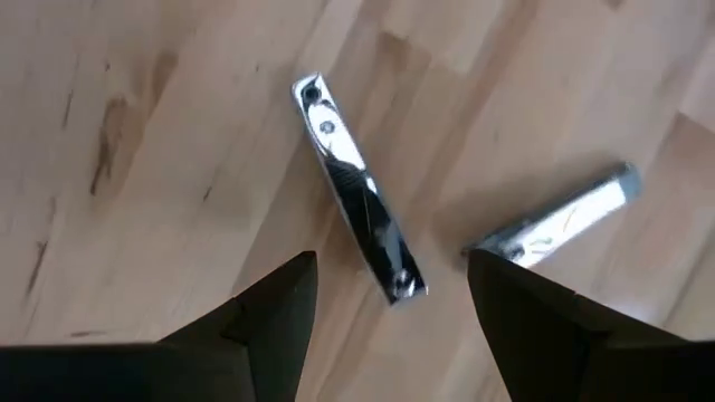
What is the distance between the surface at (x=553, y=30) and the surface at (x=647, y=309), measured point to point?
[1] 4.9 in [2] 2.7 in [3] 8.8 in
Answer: 1
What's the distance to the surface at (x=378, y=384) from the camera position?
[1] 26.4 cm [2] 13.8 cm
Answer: 2
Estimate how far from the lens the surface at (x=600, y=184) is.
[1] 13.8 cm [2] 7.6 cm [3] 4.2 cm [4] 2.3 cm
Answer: 1
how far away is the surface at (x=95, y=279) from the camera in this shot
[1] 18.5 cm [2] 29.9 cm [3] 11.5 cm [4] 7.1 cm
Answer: 3
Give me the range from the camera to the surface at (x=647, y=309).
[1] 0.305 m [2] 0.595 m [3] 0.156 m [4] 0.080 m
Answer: 3
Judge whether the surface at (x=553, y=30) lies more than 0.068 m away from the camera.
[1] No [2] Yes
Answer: 2
